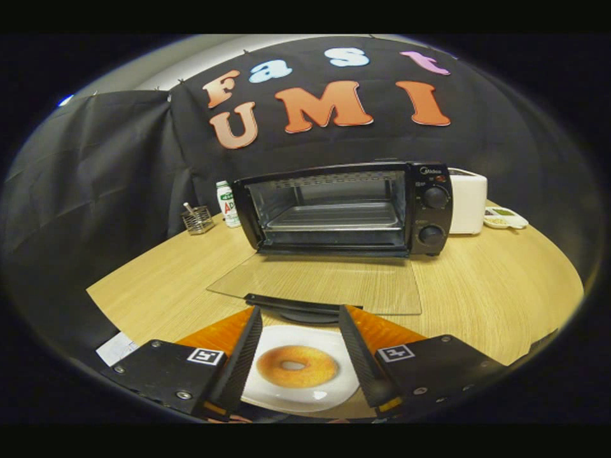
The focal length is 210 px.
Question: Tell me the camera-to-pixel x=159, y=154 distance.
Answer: approximately 83.5 centimeters

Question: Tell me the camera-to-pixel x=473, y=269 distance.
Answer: approximately 24.8 centimeters

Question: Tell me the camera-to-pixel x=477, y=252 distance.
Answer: approximately 27.8 centimeters

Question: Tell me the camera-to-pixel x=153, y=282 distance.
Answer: approximately 39.1 centimeters

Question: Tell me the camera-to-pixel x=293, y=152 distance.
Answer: approximately 79.1 centimeters

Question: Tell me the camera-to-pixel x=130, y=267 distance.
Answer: approximately 50.8 centimeters

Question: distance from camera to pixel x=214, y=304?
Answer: approximately 30.1 centimeters

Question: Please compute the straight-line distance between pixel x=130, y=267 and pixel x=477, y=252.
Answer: approximately 93.7 centimeters

